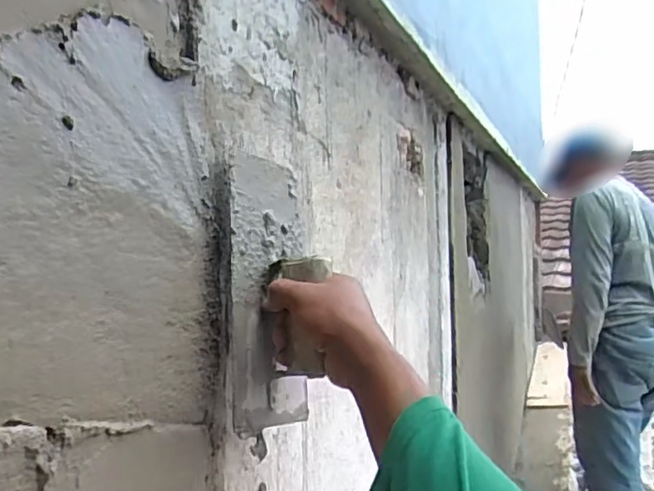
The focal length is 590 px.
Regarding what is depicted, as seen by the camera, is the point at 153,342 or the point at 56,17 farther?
the point at 153,342

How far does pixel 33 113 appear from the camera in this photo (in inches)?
14.97

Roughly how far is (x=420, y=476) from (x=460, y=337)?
132.4 centimetres

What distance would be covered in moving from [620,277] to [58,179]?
6.164 feet

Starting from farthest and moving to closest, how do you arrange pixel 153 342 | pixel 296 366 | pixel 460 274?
1. pixel 460 274
2. pixel 296 366
3. pixel 153 342

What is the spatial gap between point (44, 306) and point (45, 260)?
0.03m

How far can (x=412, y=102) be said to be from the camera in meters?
1.31

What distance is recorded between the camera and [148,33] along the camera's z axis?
1.611ft

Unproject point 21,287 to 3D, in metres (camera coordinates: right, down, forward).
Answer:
(-0.192, 0.026, 0.367)

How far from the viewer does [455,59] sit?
1.42 meters

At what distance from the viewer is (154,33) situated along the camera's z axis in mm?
501

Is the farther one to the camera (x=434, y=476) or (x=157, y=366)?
(x=157, y=366)

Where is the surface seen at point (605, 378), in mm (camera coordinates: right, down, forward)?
(933, 446, 1964)

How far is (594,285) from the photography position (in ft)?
6.22

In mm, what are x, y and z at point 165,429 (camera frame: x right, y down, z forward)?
(-133, 152, 484)

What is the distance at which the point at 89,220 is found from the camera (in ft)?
1.38

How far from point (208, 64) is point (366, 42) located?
520mm

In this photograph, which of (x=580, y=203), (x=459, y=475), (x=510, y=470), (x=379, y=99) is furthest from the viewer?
(x=510, y=470)

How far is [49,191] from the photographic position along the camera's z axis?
38.9 cm

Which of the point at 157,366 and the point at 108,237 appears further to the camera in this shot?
the point at 157,366

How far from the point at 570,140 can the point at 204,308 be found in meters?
2.32

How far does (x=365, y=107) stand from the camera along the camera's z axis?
0.99 metres

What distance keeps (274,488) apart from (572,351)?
1567 mm
